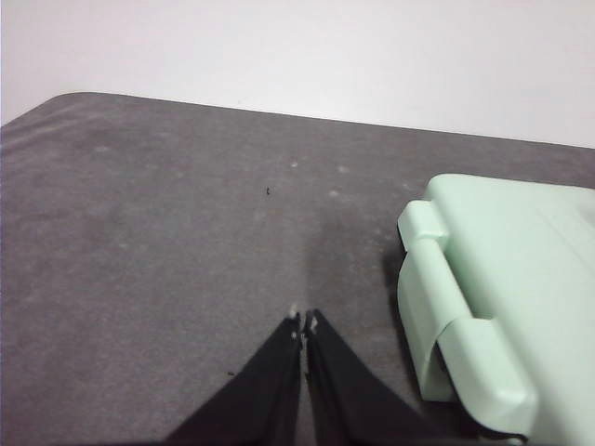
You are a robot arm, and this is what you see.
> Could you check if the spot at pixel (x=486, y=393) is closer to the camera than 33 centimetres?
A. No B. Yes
B.
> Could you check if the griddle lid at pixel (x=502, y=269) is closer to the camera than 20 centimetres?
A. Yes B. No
B.
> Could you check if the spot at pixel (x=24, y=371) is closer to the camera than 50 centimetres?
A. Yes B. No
A.
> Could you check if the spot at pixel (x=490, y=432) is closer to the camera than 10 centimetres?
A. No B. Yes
A.
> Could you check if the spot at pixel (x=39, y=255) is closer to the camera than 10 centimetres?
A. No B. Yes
A.
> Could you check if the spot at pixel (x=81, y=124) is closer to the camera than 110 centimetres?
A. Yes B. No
A.
